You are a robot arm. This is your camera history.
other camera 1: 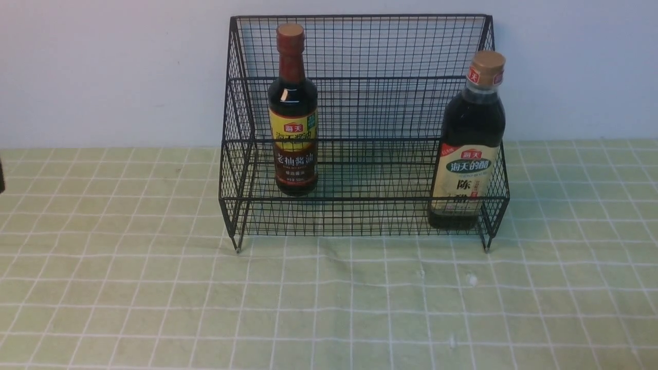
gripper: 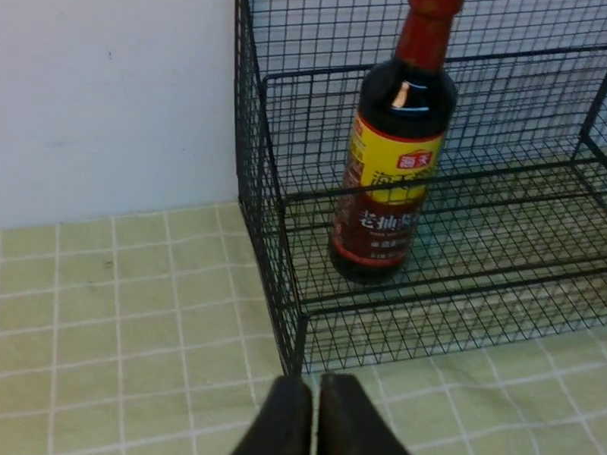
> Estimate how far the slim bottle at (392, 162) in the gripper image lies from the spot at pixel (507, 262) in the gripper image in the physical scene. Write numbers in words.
twenty-four centimetres
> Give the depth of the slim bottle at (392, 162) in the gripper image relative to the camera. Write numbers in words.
forty-three centimetres
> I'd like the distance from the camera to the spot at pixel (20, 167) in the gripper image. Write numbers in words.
fifty-five centimetres
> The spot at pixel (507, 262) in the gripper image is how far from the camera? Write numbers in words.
sixty-two centimetres
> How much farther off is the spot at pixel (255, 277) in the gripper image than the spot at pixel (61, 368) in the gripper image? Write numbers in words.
eight centimetres
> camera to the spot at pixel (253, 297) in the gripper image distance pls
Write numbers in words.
fifty-six centimetres
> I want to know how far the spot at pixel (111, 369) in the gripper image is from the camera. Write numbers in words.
fifty centimetres
